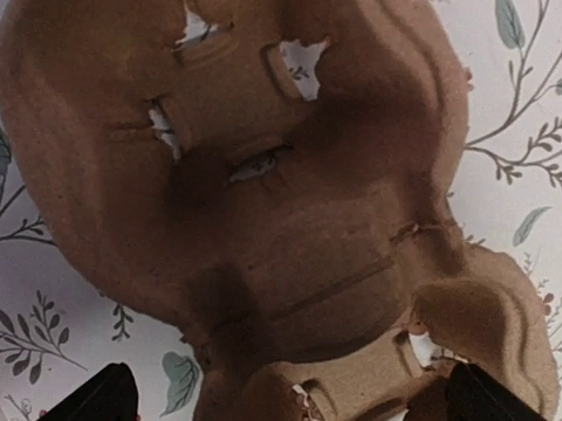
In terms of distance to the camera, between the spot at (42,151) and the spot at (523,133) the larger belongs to the spot at (523,133).
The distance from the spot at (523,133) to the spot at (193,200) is 12.6 cm.
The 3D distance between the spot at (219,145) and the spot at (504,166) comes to 10.5 cm.
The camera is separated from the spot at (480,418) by 7.5 cm.
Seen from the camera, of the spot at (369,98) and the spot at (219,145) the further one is the spot at (219,145).
